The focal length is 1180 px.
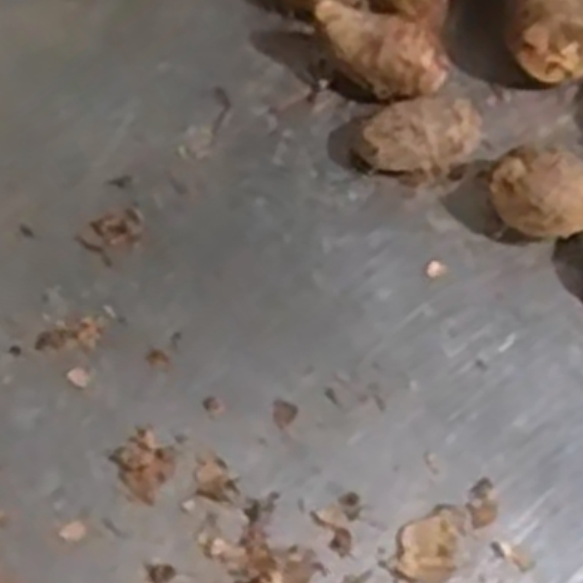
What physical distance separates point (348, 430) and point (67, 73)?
259mm

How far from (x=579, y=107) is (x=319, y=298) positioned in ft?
0.646

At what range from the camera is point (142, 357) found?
58.7cm

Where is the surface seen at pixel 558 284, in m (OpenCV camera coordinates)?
(0.137, -0.003, 0.608)

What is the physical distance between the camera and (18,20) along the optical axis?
2.240 feet

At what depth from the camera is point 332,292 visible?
605 millimetres

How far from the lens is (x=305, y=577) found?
539 mm

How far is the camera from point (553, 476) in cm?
56.3

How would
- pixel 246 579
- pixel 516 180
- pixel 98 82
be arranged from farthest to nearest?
pixel 98 82
pixel 516 180
pixel 246 579

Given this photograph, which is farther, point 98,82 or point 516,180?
point 98,82

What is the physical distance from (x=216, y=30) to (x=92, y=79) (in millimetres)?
75

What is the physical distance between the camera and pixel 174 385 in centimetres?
58.1

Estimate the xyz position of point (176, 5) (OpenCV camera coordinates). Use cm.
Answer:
(-6.6, -16.4, 69.0)

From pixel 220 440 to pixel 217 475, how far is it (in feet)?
0.057

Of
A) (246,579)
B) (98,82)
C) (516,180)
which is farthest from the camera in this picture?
(98,82)

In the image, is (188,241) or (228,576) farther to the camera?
(188,241)

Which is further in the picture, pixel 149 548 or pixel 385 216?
pixel 385 216

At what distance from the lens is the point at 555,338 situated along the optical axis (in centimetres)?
59.4

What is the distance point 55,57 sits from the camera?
0.668 metres

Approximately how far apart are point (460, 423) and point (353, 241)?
0.112 m

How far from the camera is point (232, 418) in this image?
57.3 cm

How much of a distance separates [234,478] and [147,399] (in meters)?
0.059

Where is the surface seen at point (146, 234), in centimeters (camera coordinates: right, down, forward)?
(-7.6, -3.0, 62.0)
